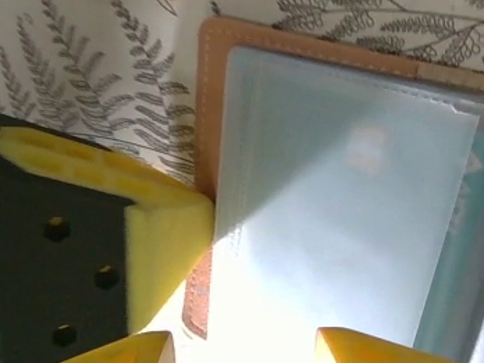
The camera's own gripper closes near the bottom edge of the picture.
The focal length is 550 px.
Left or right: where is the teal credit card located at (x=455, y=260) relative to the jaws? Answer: right
